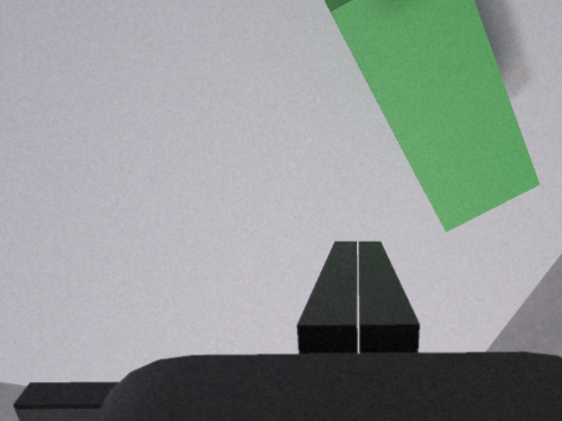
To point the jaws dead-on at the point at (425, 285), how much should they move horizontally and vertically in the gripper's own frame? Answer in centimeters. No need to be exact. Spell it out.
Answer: right five centimetres, then down sixteen centimetres
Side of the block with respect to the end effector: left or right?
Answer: right
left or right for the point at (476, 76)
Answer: right
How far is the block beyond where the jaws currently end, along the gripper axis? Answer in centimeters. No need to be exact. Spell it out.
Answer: eleven centimetres
